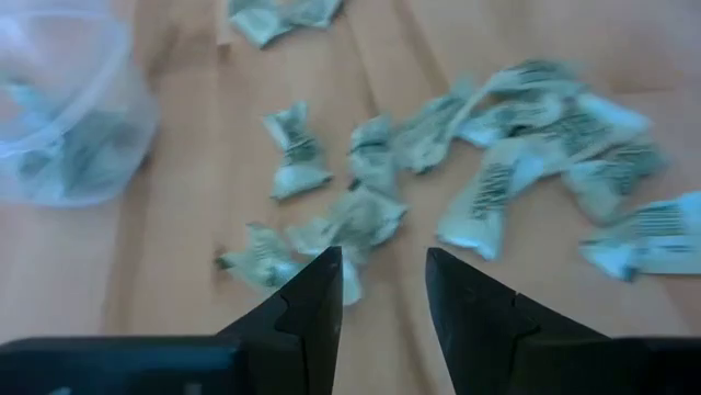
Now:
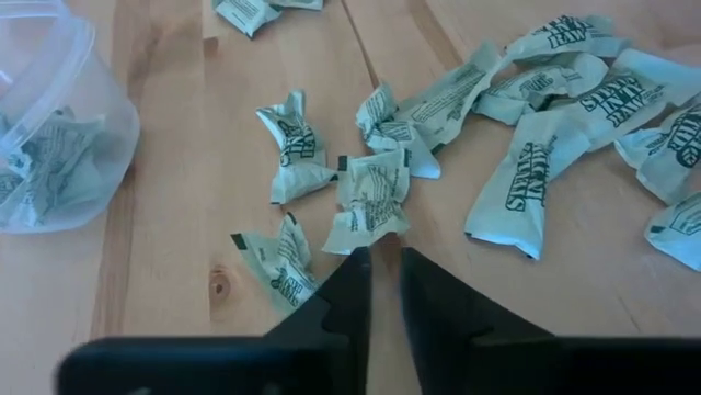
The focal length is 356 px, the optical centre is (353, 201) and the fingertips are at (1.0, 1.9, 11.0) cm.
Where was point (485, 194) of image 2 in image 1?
[455, 204]
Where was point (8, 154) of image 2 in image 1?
[50, 140]
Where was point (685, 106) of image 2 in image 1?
[625, 145]
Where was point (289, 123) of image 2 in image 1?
[293, 129]
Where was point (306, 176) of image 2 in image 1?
[304, 175]
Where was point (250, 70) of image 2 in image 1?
[259, 78]
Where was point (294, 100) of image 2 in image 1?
[298, 109]
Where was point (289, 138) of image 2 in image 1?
[292, 142]
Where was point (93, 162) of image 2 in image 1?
[113, 148]
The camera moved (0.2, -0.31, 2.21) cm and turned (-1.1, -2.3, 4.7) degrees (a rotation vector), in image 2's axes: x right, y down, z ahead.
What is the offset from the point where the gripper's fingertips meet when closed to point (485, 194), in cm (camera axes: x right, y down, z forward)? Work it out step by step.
Same point in image 1: (455, 204)
Lens distortion: small
With the camera's turn undone = (455, 204) rotated by (1.1, 2.3, -4.7) degrees = (470, 188)
Disparity in x = 470 − 485 = -15 px
Pixels from centre = 470 − 353 = 117 px
Depth = (focal length × move right − pixels from centre × move ahead) / disparity = (356 × 0.2 − 117 × 2.21) / (-15) = (71.2 − 258.57) / (-15) = -187.37 / (-15) = 12.5 cm
Right of the camera = (x − centre x) × depth / focal length = (485 − 353) × 12.5 / 356 = 4.6 cm
Down from the camera = (y − centre y) × depth / focal length = (194 − 201) × 12.5 / 356 = -0.2 cm
From the fingertips = (right, down, depth) − fingertips = (4.6, -0.2, 12.5) − (1.0, 1.9, 11.0) = (3.6, -2.1, 1.5) cm
Between the fingers? no
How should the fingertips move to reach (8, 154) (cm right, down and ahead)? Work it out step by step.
Same point in image 1: (50, 140)
Lens distortion: small
With the camera's turn undone = (50, 140) rotated by (1.1, 2.3, -4.7) degrees = (69, 159)
Disparity in x = 69 − 8 = 61 px
Pixels from centre = 69 − 353 = -284 px
Depth = (focal length × move right − pixels from centre × move ahead) / disparity = (356 × 0.2 − (-284) × 2.21) / 61 = (71.2 − (-627.64)) / 61 = 698.84 / 61 = 11.5 cm
Right of the camera ≈ -11.3 cm
Down from the camera ≈ -1.5 cm
From the fingertips = (right, down, depth) − fingertips = (-11.3, -1.5, 11.5) − (1.0, 1.9, 11.0) = (-12.3, -3.4, 0.5) cm
Between the fingers? no
